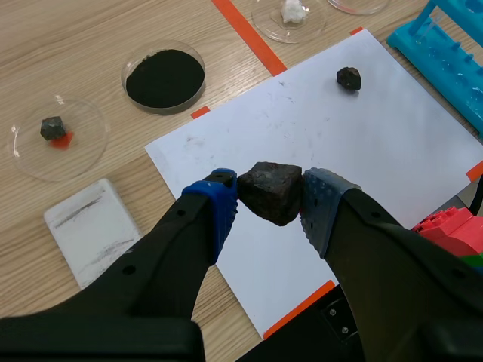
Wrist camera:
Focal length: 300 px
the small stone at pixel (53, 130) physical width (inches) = 1
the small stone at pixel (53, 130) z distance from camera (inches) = 11
